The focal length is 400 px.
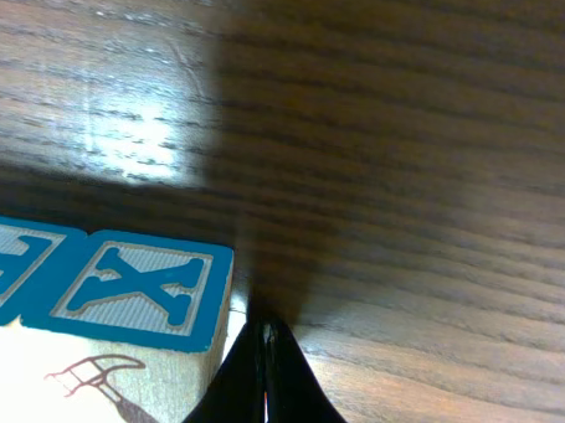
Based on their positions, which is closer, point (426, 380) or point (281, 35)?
point (281, 35)

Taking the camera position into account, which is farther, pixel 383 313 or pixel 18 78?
pixel 383 313

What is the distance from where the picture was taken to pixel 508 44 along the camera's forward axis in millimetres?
67

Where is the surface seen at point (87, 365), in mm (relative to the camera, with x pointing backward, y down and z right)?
(-66, 26, -33)

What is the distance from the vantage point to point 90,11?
6.6 cm

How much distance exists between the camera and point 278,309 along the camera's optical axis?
3.68 inches

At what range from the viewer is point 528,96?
71 millimetres

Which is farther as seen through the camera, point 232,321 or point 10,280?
point 232,321

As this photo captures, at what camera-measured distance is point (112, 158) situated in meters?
0.078

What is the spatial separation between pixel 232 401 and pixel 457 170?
0.186 feet

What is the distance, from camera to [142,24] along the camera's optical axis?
6.6cm

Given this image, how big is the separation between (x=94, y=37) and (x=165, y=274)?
45 millimetres

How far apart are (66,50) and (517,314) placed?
0.350 ft

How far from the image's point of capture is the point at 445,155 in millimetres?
76

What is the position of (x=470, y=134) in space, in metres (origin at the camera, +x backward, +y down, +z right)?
(-0.074, -0.014, 0.034)

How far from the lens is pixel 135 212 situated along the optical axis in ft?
0.272

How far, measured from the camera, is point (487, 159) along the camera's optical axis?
0.076 m

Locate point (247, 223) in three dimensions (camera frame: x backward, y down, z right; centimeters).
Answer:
(-8.4, 0.3, -0.7)

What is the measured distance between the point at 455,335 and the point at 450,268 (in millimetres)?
19

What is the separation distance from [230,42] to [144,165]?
1.14 inches

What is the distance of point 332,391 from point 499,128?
0.074 m
